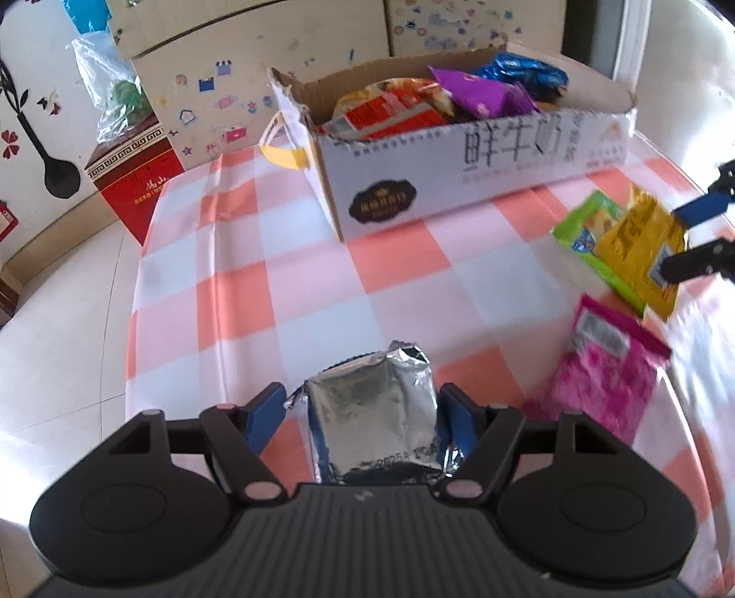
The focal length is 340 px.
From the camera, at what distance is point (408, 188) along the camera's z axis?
193mm

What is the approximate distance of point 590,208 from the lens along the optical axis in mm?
198

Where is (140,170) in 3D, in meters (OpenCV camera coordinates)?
(-0.384, -0.237, 0.463)

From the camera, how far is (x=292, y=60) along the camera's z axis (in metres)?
0.28

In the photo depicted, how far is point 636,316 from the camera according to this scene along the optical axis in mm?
162

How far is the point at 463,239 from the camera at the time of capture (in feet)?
0.70

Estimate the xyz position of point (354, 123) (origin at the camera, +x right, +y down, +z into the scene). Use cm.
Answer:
(-0.7, -13.4, 22.4)

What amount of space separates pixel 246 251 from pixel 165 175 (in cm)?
41.7

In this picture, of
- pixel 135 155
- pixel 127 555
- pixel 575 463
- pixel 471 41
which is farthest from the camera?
pixel 135 155

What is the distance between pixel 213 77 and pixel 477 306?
0.33 m

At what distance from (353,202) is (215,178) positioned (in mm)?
201

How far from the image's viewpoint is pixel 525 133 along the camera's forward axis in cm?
18.2

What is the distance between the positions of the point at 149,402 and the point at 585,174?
14.83 inches

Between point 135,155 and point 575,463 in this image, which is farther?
point 135,155

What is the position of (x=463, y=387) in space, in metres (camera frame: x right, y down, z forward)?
(0.050, 0.039, 0.162)

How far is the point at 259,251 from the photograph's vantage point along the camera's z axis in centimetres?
23.0

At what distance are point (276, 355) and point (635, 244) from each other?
0.737 ft

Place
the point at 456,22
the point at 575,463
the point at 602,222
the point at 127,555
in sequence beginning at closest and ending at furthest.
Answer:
1. the point at 127,555
2. the point at 575,463
3. the point at 602,222
4. the point at 456,22

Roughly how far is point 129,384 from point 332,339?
5.68 inches

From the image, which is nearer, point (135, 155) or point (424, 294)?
point (424, 294)

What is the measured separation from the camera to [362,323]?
18.9 cm

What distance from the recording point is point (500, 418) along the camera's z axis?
3.48 inches

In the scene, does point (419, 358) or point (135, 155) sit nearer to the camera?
point (419, 358)
